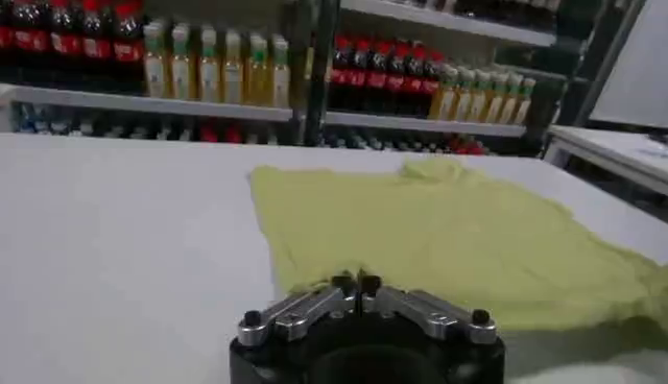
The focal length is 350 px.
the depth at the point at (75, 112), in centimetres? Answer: 113.5 centimetres
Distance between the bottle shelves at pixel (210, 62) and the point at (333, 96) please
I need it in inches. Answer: 15.8 inches
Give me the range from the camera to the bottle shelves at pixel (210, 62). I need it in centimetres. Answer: 102.4 centimetres
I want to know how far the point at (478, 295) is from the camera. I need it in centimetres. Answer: 35.9 centimetres
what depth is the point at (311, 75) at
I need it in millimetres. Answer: 1015 millimetres
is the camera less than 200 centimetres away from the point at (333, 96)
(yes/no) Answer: yes
